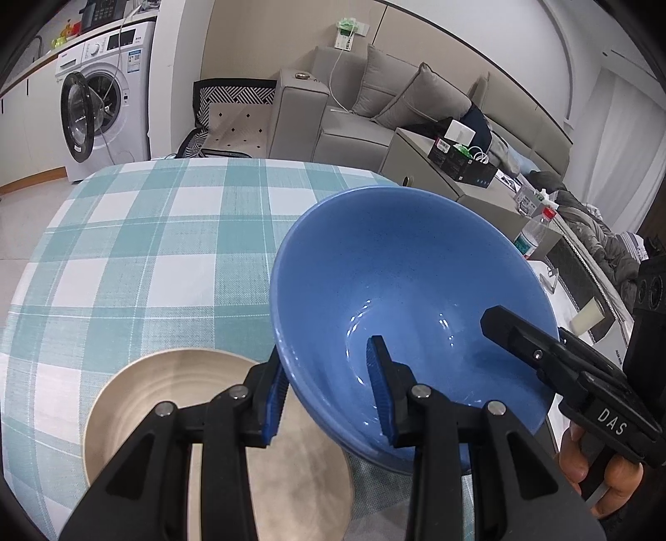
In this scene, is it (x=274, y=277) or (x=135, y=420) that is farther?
(x=135, y=420)

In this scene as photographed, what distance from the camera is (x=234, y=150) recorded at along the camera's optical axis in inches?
53.75

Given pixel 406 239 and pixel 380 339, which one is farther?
pixel 406 239

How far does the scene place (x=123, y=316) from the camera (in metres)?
0.195

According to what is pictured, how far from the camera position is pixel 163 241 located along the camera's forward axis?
0.878ft

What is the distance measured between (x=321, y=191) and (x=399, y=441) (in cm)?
41.2

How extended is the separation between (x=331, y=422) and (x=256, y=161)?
477mm

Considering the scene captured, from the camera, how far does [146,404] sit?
0.146 m

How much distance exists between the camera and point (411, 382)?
0.274 feet

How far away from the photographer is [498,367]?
136 millimetres

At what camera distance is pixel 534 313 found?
5.18 inches

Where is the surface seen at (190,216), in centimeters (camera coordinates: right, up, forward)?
(-19.4, 8.3, 30.7)

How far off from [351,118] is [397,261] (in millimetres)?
1276

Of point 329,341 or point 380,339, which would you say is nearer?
point 380,339

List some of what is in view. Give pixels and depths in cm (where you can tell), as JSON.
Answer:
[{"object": "washing machine", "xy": [104, 109]}, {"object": "water bottle", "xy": [533, 233]}, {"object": "checked tablecloth", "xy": [167, 249], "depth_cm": 26.3}, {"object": "beige plate", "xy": [175, 397], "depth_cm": 16.2}, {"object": "grey sofa", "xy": [358, 125], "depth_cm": 109.7}]

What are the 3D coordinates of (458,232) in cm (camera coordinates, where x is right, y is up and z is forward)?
(9.3, 3.2, 16.9)

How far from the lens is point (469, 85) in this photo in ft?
4.451

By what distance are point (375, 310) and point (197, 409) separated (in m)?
0.135
